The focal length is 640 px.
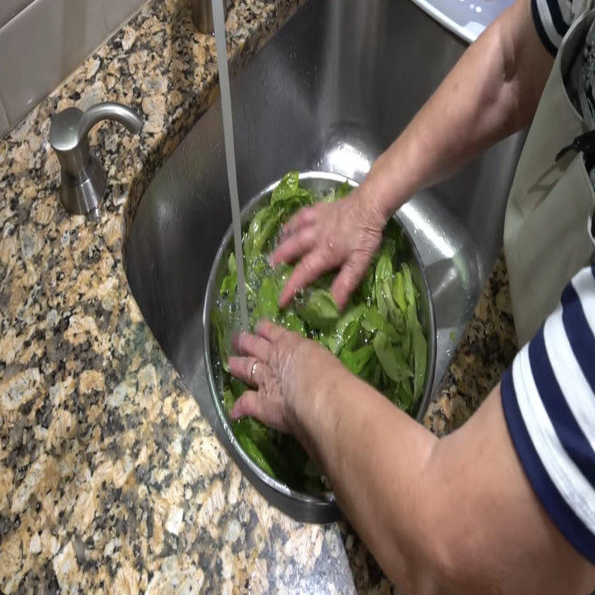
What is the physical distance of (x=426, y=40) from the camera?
97cm

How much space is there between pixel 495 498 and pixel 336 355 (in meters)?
0.46

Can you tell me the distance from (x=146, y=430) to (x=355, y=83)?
737mm

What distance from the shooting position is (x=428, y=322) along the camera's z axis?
869mm

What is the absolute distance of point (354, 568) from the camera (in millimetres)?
533

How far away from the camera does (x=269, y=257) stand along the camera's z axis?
0.90m

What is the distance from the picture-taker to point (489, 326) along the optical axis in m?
0.63

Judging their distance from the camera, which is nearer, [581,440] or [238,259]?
[581,440]

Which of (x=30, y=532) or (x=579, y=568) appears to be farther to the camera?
(x=30, y=532)

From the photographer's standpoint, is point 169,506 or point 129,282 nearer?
point 169,506

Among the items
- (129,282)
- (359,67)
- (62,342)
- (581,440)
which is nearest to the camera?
(581,440)

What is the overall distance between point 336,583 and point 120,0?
70 cm

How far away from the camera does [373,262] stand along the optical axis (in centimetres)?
90

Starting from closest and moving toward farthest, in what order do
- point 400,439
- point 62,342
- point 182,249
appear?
point 400,439 < point 62,342 < point 182,249

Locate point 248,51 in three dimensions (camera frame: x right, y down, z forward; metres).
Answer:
(-0.07, -0.33, 0.85)

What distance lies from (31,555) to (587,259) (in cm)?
52

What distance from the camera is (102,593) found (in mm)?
510

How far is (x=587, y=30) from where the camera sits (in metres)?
0.56

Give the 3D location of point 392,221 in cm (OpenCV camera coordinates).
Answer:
(13, -11, 90)

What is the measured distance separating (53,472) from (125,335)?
0.14 m

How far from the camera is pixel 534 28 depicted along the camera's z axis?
0.65 meters

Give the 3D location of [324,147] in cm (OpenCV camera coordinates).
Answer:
(5, -27, 113)

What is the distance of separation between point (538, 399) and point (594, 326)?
0.05m
